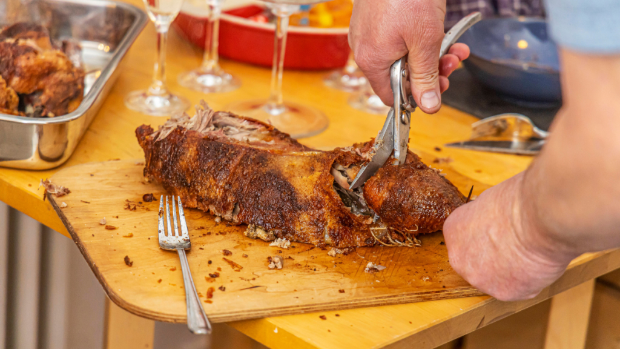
Need depth of the wine glass seen at <346, 77> from the camera. Answer in centimetres. A rough figure will do.
139cm
What's the range from the camera to the carved meat seen at <292, 183> in centimetres? A rough figure will do.
96cm
depth of the metal fork seen at <180, 247>
Answer in centimetres. A rough figure will do.
90cm
Depth-wise, how much farther is the red ceramic dish seen at <262, 40> than the point at <593, 31> in centimetres? A rough figure will do.
67cm
What's the camera depth reading for the blue pan seen at <514, 59> in centimetres? A rough figure will do.
136cm
Guess how far the point at <2, 134> is from the lens. Answer in centimetres. A rough figure will do.
98cm
